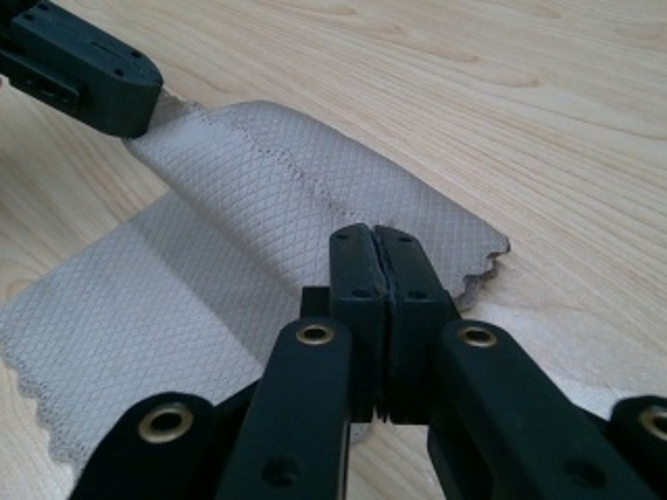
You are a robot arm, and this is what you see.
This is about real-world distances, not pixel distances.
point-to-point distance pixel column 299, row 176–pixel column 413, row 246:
4.4 cm
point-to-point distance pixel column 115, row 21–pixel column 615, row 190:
30.7 cm
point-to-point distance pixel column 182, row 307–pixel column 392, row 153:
10.6 cm
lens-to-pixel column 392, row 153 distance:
19.5 cm
